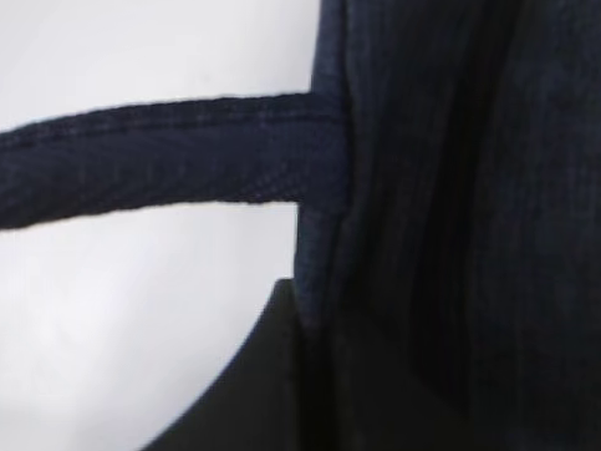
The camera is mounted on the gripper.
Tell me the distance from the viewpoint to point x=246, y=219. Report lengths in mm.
367 mm.
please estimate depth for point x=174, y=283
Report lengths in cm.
38.3 cm.
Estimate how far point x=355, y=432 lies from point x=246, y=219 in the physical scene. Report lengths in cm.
29.9 cm.
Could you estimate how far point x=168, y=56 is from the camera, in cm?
40.7 cm.
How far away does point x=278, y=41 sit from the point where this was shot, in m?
0.375 m.
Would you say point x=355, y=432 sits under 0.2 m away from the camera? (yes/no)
Yes.
